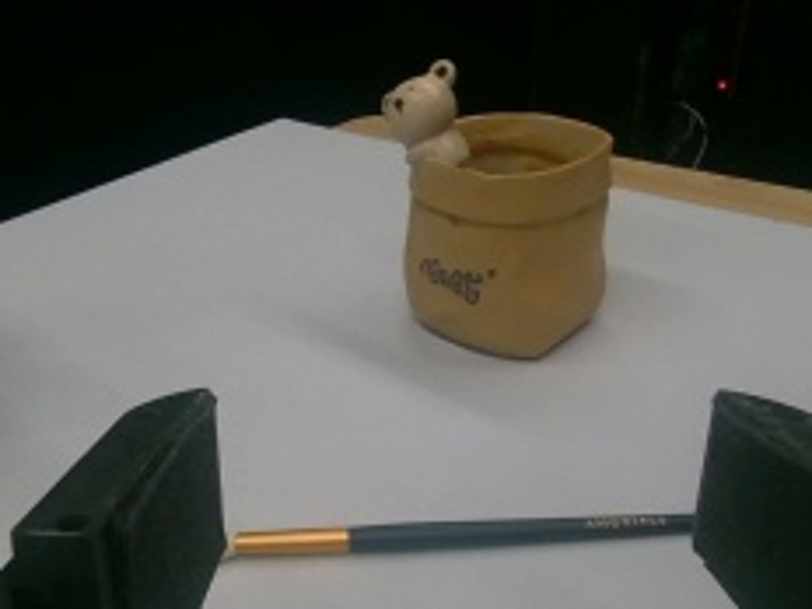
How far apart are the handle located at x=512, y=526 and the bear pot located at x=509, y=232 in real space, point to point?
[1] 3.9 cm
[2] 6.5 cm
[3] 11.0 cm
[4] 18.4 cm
3
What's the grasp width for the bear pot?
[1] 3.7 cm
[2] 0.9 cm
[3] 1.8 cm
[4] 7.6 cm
4
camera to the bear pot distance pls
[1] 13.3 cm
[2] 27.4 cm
2
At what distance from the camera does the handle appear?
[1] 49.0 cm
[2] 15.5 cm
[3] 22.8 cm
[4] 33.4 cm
3
